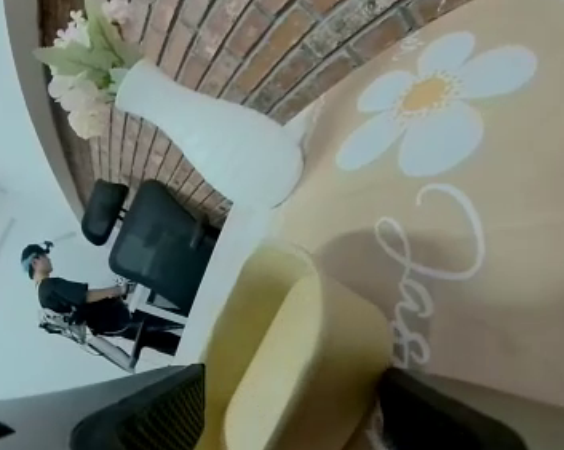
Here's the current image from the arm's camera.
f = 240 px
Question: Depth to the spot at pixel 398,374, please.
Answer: 0.073 meters from the camera.

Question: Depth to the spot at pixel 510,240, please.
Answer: 0.082 meters from the camera.

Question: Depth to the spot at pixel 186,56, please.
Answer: 0.501 meters from the camera.

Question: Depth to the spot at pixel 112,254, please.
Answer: 1.107 meters from the camera.

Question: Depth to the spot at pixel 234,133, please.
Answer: 0.237 meters from the camera.

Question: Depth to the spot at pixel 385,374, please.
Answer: 0.082 meters from the camera.

